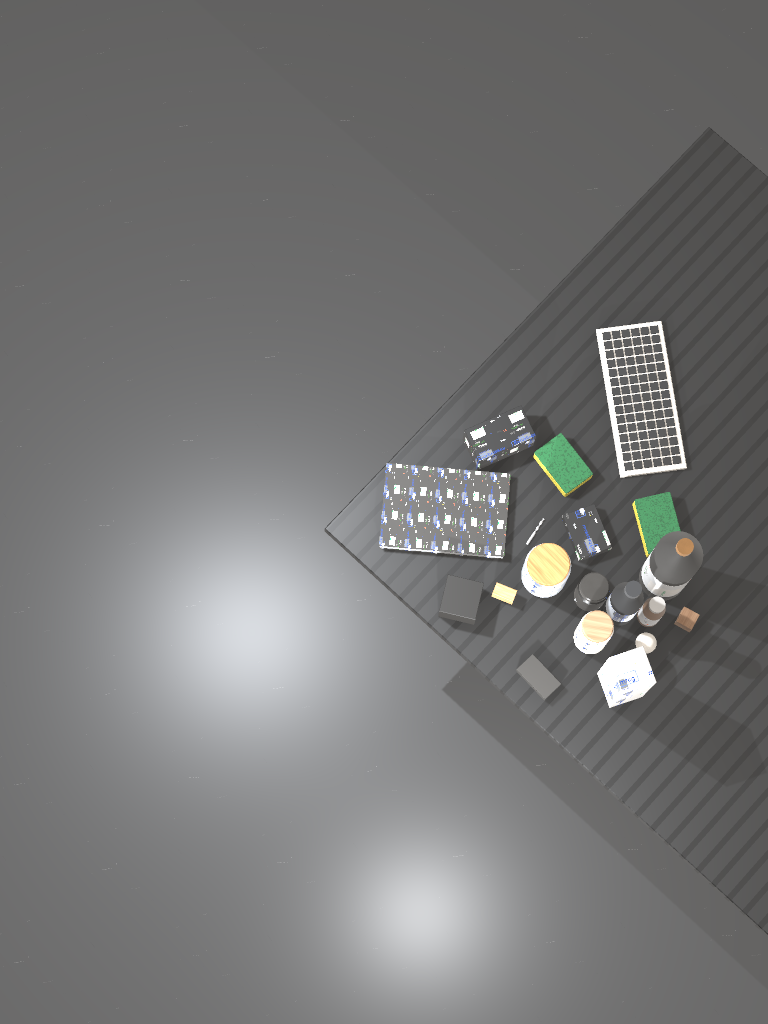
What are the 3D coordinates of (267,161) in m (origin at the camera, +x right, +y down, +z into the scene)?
(-0.288, -0.867, 5.124)

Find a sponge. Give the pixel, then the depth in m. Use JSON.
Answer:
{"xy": [563, 464], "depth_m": 4.000}

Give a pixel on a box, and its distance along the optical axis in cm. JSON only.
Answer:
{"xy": [626, 676], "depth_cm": 373.4}

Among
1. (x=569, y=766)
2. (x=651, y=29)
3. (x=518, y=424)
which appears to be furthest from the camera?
(x=651, y=29)

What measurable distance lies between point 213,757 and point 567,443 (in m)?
1.303

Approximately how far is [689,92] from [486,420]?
158.0cm

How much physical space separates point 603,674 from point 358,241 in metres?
1.616

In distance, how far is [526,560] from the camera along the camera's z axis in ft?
12.756

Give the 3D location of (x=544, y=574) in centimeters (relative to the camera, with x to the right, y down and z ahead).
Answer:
(29.9, 11.7, 386.4)

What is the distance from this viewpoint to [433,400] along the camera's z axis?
4.995 metres

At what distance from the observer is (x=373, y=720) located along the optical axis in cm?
483.0

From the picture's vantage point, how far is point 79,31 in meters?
5.196

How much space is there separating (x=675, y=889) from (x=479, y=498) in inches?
49.75

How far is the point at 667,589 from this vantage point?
3.862 meters

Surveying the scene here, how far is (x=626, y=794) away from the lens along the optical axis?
3899 millimetres

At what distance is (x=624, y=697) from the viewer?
381.8 cm

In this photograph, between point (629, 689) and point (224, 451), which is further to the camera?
point (224, 451)

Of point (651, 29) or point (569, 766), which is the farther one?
point (651, 29)

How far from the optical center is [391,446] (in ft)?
16.306
